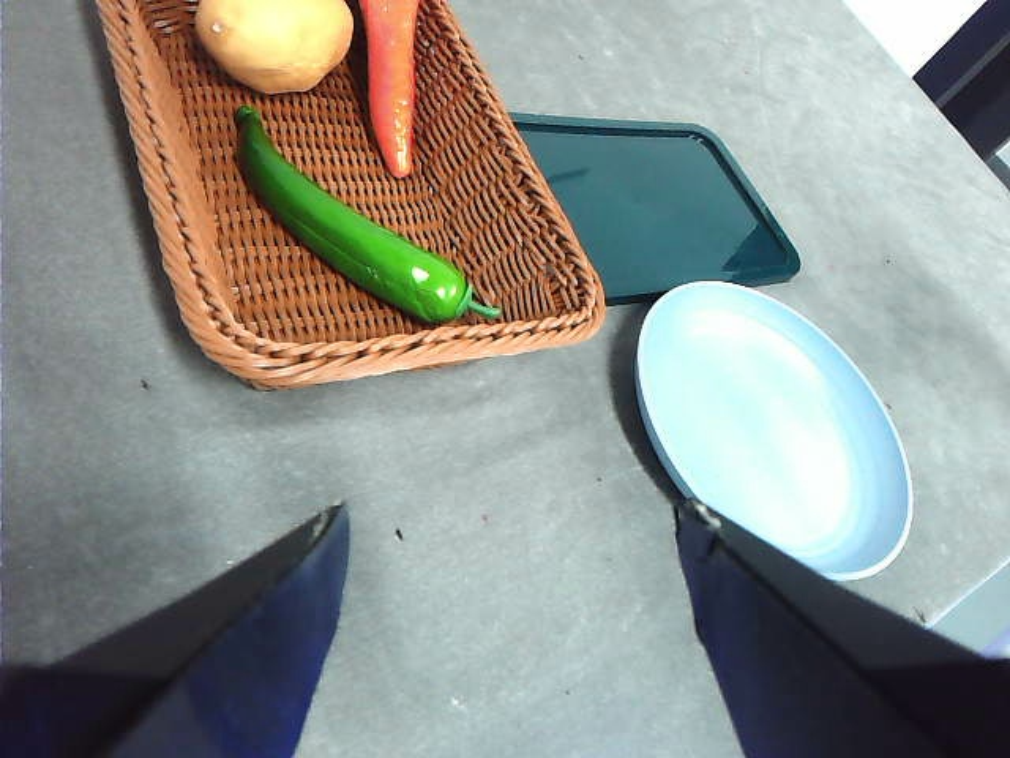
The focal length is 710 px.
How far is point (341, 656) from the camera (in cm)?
27.5
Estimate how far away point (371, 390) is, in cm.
34.3
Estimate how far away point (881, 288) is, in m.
0.618
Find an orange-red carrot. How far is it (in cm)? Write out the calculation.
Location: (392, 81)
Edge pixels: (368, 89), (415, 89)
Size in the image = 415 - 368 = 47 px
Physical size ≈ 2.7 cm
Distance from the camera = focal length · physical size / size in the image = 710 · 2.7 / 47 = 40.8 cm
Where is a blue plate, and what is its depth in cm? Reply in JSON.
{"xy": [774, 424], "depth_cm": 45.7}
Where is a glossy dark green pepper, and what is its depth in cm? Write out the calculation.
Location: (349, 240)
Edge pixels: (239, 146), (459, 318)
Size in the image = √((459 - 239)² + (318 - 146)²) = 279 px
Physical size ≈ 14.0 cm
Distance from the camera = focal length · physical size / size in the image = 710 · 14.0 / 279 = 35.6 cm
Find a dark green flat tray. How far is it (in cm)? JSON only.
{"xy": [655, 196], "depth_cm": 53.5}
